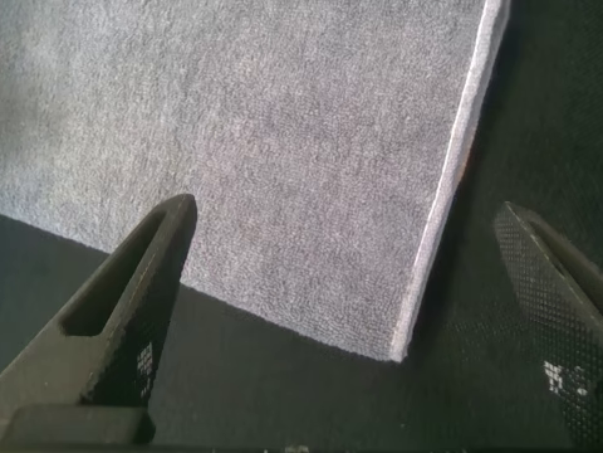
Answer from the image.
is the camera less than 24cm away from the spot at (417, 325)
Yes
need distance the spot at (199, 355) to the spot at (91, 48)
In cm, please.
About 20.5cm
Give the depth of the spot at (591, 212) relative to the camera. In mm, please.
About 164mm
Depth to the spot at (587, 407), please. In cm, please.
About 7.8cm
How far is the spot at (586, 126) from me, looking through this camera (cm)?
About 16.5cm
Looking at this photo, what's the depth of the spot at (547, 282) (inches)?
About 3.6in
